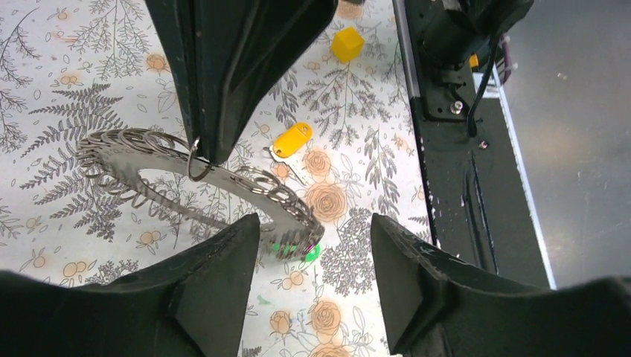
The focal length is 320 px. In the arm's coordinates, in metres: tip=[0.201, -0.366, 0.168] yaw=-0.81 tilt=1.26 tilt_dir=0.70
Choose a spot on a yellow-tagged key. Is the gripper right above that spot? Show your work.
Yellow-tagged key: pixel (290, 141)
Spot straight below the gripper: (284, 264)
Offset right in the picture: about 0.001 m
Offset up in the picture: about 0.121 m
Picture right, in the arm's axes = (cos(yaw), sin(yaw)) = (cos(-0.81), sin(-0.81)) = (0.689, -0.724)
Picture up, in the arm's axes = (-sin(yaw), cos(yaw)) = (0.724, 0.689)
Move = offset right * picture right + offset up * picture up = 0.001 * (0.689, -0.724) + 0.121 * (0.724, 0.689) = (0.088, 0.083) m
New position = tip + move = (0.201, -0.366) + (0.088, 0.083) = (0.289, -0.283) m
Length of the move = sqrt(0.088^2 + 0.083^2) = 0.121 m
Lined up (within 0.02 m)? 0.121 >= 0.02, so no
